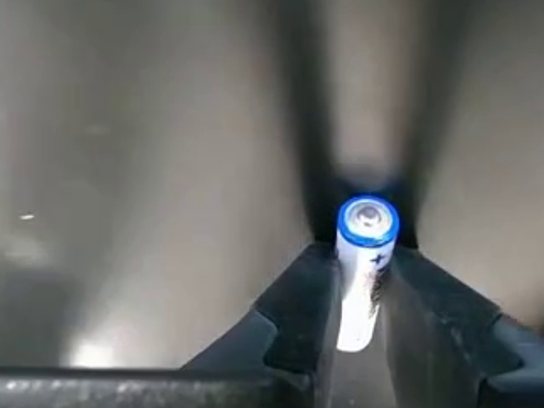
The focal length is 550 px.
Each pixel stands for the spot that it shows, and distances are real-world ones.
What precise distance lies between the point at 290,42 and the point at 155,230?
0.163ft

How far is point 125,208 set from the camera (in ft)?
0.337

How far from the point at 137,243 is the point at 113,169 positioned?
0.83 inches

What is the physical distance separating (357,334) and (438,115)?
2.21 inches

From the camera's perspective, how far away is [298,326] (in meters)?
0.071

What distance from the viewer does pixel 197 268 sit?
4.59 inches

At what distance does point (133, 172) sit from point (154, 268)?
2.9cm

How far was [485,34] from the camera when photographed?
7.0cm

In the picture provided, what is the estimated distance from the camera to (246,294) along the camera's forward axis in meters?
0.123

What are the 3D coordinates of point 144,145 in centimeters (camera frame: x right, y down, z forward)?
(-2.1, -1.0, 9.0)

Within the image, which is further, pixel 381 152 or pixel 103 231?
pixel 103 231

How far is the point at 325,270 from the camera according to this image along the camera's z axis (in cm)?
9.0

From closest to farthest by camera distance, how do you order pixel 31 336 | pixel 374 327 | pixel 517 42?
pixel 517 42 → pixel 374 327 → pixel 31 336

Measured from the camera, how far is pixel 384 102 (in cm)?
8.0

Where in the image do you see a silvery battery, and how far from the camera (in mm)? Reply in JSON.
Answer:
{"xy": [362, 272], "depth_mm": 100}

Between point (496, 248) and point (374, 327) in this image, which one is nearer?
point (496, 248)

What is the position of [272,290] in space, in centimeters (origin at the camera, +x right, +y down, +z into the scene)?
(0.0, 1.3, 8.2)

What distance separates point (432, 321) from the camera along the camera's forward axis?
0.073 metres
